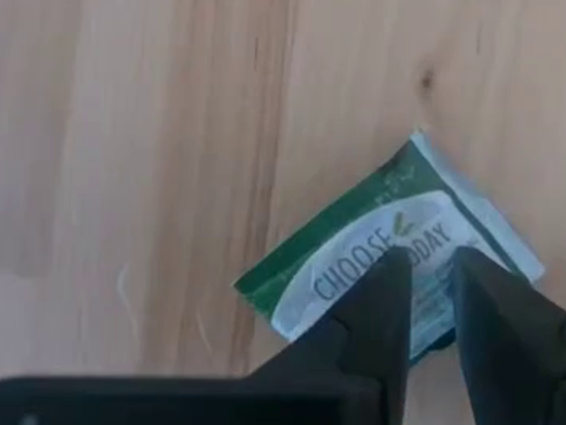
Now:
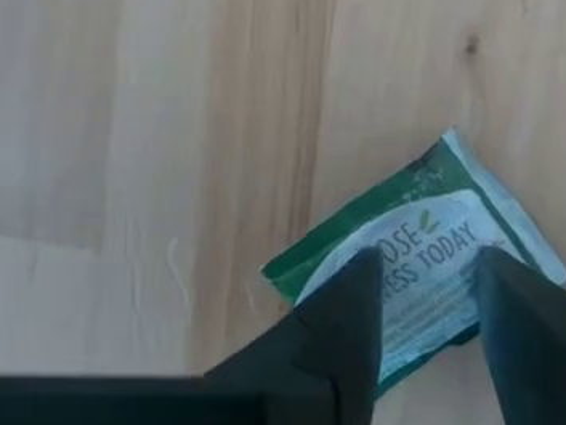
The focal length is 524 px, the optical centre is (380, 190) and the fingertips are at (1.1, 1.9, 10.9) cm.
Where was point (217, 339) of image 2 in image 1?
[167, 368]
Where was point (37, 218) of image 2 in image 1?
out of view
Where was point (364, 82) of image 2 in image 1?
[324, 106]
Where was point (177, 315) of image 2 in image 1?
[124, 344]
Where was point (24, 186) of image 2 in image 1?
out of view
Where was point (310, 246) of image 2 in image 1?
[282, 258]
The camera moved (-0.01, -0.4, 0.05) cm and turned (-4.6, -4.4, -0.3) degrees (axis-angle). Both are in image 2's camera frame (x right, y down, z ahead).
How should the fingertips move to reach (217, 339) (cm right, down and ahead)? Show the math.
Same point in image 1: (167, 368)
Lens distortion: small
With the camera's turn undone = (167, 368) rotated by (4.6, 4.4, 0.3) degrees = (216, 317)
Disparity in y = 317 − 339 = -22 px
Pixels from centre = 317 − 190 = 127 px
Depth = (focal length × move down − pixels from centre × move ahead) / disparity = (524 × (-0.4) − 127 × 0.05) / (-22) = (-209.6 − 6.35) / (-22) = -215.95 / (-22) = 9.8 cm
Right of the camera = (x − centre x) × depth / focal length = (217 − 380) × 9.8 / 524 = -3.0 cm
Down from the camera = (y − centre y) × depth / focal length = (339 − 190) × 9.8 / 524 = 2.8 cm
Offset = (right, down, depth) − fingertips = (-3.0, 2.8, 9.8) − (1.1, 1.9, 10.9) = (-4.1, 0.9, -1.1) cm
Between the fingers? maybe
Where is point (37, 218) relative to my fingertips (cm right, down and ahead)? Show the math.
Same point in image 1: out of view, so can't triangulate
Depth by eye ≈ 10.6 cm
Right of the camera = (x − centre x) × depth / focal length = (37 − 380) × 10.6 / 524 = -6.9 cm
Down from the camera = (y − centre y) × depth / focal length = (218 − 190) × 10.6 / 524 = 0.6 cm
Offset = (right, down, depth) − fingertips = (-6.9, 0.6, 10.6) − (1.1, 1.9, 10.9) = (-8.0, -1.3, -0.3) cm
Between the fingers? no
